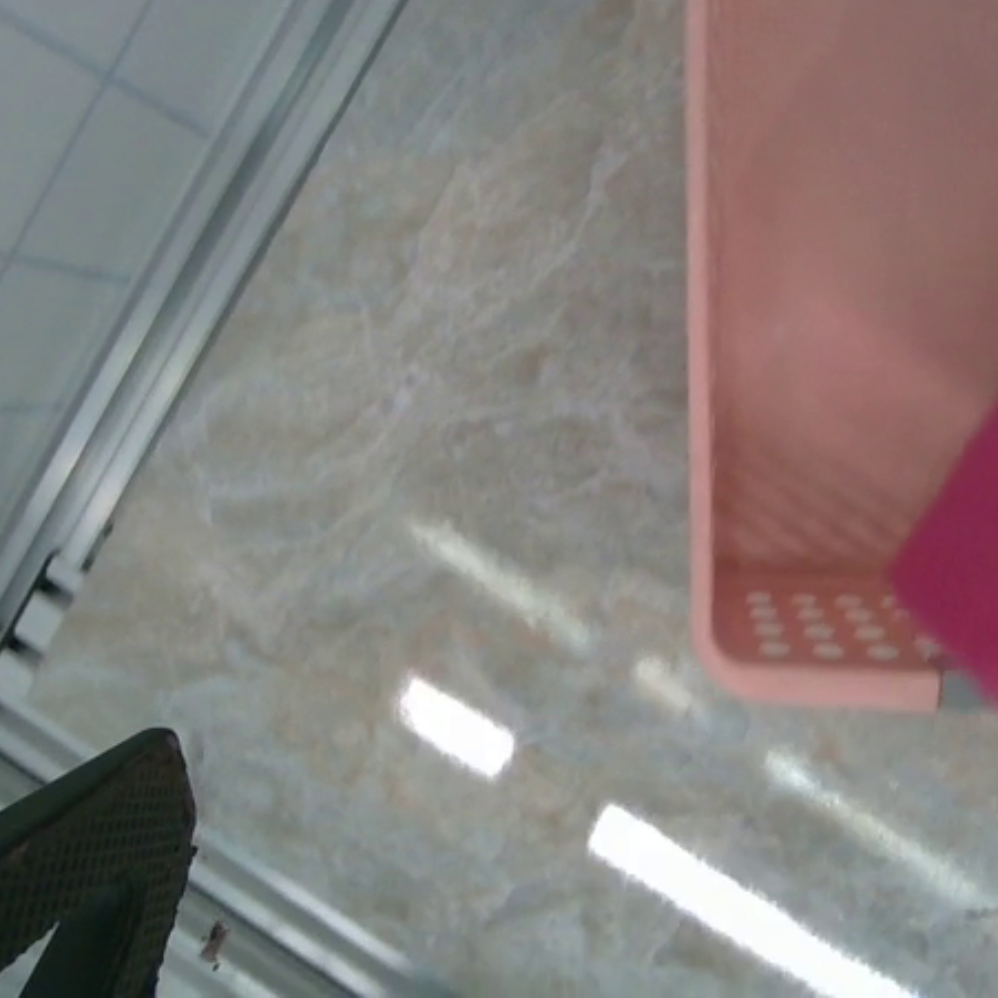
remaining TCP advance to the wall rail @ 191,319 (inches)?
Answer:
approx. 10.0 in
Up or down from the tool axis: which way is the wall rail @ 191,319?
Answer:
down
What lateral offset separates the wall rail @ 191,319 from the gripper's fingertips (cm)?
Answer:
15.8 cm left
